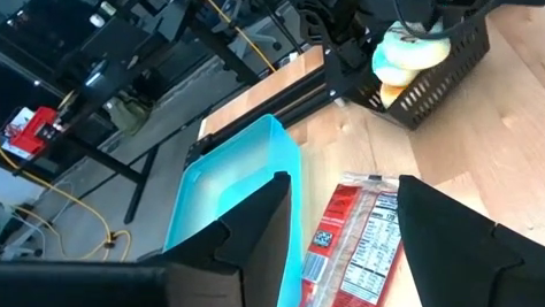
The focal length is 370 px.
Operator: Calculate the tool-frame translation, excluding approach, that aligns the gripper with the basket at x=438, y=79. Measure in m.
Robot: It's 0.123 metres right and 0.031 metres down in the gripper's frame.
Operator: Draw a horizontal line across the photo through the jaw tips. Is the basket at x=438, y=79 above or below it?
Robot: The basket at x=438, y=79 appears above the jaw tips in the photo.
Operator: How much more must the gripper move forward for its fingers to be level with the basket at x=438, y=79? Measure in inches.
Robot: 11.0 inches forward.
